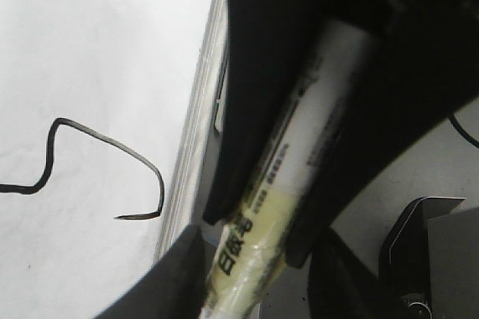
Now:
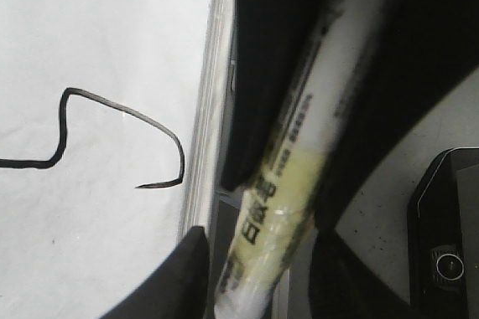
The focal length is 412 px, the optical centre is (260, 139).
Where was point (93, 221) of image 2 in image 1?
[70, 248]
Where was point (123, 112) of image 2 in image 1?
[109, 144]
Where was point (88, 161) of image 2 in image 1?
[71, 189]
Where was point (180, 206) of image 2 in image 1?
[156, 239]
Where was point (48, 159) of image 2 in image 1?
[32, 185]
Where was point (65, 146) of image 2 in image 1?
[50, 174]
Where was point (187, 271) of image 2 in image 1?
on the gripper
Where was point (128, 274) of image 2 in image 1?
[100, 303]
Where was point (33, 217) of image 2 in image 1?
[12, 241]
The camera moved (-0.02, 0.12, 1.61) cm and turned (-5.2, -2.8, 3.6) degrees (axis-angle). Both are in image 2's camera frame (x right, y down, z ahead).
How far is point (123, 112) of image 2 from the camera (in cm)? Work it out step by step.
In image 1: (109, 144)
Lens distortion: small
With the camera's turn undone = (109, 144) rotated by (5.2, 2.8, -3.6) degrees = (131, 116)
Disparity in x = 131 − 123 = 8 px, too small to triangulate
Estimated depth ≈ 25.5 cm
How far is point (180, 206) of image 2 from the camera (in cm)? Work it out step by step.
In image 1: (156, 239)
Lens distortion: small
With the camera's turn undone = (156, 239) rotated by (5.2, 2.8, -3.6) degrees = (184, 205)
Disparity in x = 184 − 180 = 4 px, too small to triangulate
Estimated depth ≈ 26.0 cm
